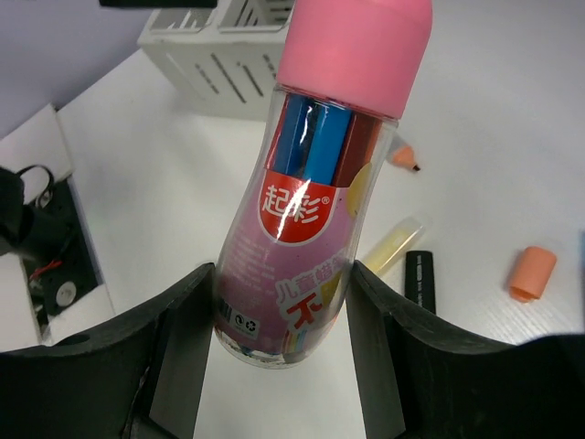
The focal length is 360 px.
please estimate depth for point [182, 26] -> Around 0.417 m.
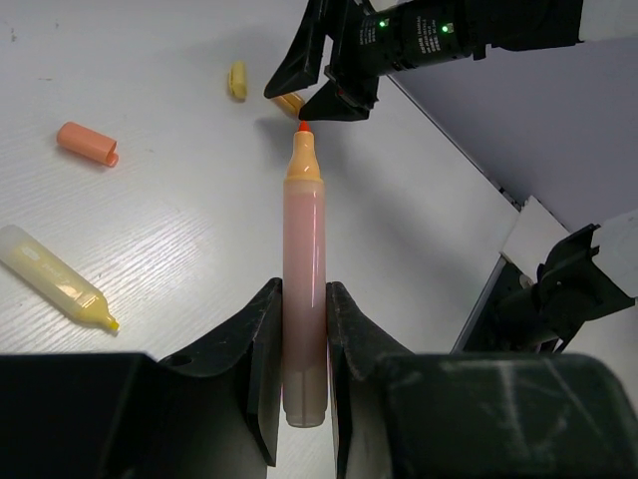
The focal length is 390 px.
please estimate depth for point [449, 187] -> Around 0.569 m.
